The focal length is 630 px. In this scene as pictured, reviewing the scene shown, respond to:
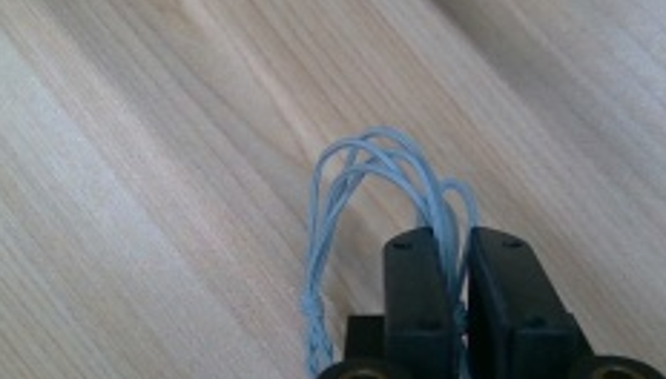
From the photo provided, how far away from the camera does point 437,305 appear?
7.9cm

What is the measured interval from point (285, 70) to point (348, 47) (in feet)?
0.055

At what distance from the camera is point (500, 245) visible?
0.093m

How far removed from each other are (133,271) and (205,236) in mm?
20

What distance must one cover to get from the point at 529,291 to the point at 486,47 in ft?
0.286

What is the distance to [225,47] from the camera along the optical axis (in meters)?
0.164

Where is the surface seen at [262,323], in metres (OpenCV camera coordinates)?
(-0.017, 0.033, 0.154)

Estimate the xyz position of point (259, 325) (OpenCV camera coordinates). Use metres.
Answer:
(-0.018, 0.034, 0.154)

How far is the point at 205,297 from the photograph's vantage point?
0.157 metres

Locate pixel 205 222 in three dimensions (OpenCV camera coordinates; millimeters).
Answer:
(-31, 8, 159)

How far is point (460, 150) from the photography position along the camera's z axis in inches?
5.90

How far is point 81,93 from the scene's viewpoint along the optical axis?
170 millimetres

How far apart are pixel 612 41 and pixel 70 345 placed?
154 mm

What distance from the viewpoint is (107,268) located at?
0.534 ft

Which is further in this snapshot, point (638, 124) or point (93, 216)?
point (93, 216)

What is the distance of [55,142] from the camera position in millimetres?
169

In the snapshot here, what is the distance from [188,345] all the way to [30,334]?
0.042 m

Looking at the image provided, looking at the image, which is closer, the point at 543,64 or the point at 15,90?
the point at 543,64

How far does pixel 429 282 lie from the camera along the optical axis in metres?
0.085

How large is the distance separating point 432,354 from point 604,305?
8.4 centimetres

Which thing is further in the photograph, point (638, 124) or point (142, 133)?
point (142, 133)
